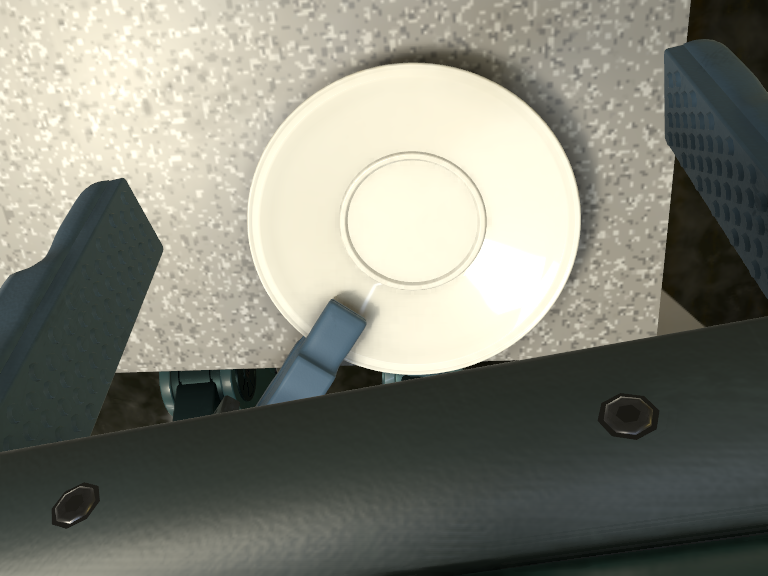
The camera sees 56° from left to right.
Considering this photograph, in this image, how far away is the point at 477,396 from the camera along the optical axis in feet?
0.21

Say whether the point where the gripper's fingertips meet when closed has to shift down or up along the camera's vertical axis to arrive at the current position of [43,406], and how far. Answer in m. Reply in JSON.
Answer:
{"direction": "down", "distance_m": 0.046}

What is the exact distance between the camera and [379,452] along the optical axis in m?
0.06

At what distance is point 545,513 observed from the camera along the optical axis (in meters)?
0.05

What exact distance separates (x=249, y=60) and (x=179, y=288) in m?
0.12

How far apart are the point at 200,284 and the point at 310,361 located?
0.07 metres

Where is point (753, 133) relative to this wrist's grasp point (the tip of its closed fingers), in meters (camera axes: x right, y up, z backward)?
(0.054, -0.004, 0.043)

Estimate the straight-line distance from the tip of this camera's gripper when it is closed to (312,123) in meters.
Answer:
0.17

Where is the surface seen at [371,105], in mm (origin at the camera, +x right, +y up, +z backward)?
(-5, 77, -304)

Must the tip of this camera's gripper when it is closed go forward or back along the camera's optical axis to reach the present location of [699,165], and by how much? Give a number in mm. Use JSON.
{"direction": "back", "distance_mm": 25}

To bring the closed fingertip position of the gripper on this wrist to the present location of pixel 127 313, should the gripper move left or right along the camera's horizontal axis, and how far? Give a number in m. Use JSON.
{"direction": "left", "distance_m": 0.052}

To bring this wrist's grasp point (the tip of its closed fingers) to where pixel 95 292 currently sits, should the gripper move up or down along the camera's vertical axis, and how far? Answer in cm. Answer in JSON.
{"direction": "down", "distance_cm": 2.8}

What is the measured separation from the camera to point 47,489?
6.9 cm

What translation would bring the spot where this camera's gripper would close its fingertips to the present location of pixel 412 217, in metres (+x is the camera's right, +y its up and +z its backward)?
(0.012, 0.006, -0.184)

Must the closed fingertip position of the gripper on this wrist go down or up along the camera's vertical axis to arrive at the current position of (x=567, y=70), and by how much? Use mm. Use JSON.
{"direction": "up", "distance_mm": 66}

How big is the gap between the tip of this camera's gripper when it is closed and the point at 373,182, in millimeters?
179

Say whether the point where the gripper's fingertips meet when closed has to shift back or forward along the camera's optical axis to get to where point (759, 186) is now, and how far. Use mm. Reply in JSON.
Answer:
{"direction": "back", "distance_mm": 48}

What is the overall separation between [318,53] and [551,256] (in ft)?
0.45

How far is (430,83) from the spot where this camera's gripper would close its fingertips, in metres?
0.16

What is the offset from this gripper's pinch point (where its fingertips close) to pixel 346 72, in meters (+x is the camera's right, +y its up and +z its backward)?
(-0.018, 0.067, -0.163)
